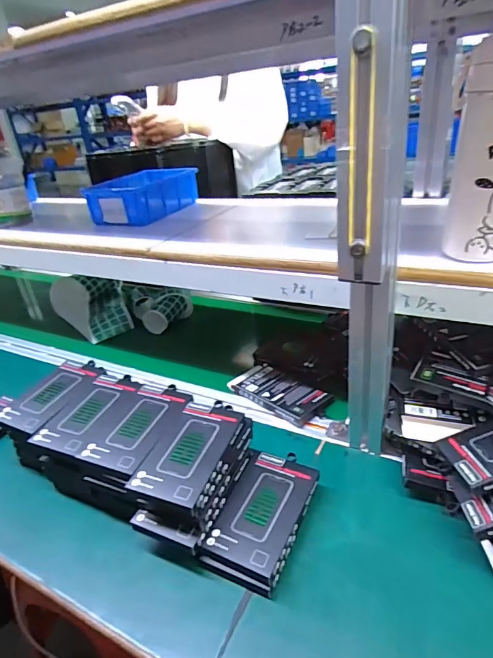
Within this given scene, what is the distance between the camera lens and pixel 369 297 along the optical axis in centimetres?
42.8

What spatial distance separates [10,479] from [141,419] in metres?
0.22

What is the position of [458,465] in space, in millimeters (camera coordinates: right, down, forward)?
(209, 134, 412)

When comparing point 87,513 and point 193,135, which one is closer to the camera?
point 87,513

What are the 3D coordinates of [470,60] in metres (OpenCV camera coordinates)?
(0.198, -0.236, 0.369)

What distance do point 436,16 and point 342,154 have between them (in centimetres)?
39.8

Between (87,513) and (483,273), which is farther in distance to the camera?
(87,513)

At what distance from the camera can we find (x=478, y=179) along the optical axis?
1.281 feet

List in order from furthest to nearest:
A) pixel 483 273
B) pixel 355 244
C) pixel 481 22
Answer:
pixel 481 22 → pixel 483 273 → pixel 355 244

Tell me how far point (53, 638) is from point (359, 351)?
0.87 metres

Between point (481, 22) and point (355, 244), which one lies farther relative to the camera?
point (481, 22)

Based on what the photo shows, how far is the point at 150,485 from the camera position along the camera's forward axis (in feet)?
1.38

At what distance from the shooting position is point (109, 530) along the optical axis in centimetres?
47.4

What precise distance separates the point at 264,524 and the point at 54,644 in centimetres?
69.0

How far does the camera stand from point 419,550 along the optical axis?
429 mm

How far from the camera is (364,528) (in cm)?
45.6

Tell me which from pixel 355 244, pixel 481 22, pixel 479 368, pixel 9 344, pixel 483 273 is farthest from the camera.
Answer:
pixel 9 344

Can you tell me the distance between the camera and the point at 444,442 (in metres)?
0.45

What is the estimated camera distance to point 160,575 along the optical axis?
428 mm

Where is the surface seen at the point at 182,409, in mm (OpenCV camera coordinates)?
(-78, 97, 510)

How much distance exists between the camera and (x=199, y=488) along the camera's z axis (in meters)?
0.41

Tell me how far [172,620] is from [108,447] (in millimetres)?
182

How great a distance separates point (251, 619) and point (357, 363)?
27.1 centimetres
